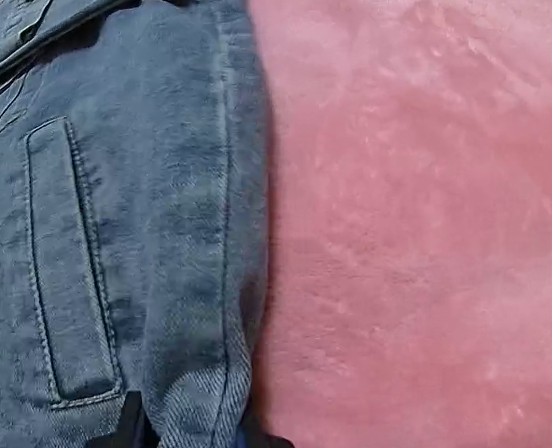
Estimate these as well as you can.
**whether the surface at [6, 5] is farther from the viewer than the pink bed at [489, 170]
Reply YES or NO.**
YES

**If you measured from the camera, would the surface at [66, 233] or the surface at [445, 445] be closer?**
the surface at [445, 445]

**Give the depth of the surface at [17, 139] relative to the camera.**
6.8 inches

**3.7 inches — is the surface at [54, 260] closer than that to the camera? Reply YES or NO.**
NO

